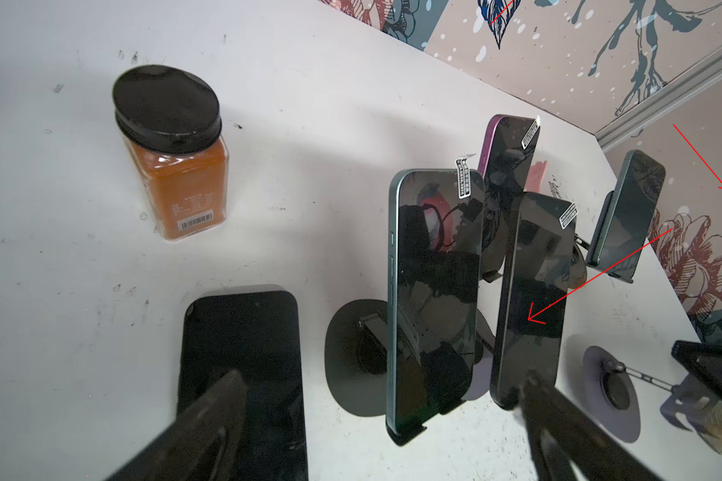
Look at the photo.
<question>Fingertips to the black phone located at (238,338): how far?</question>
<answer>0.138m.</answer>
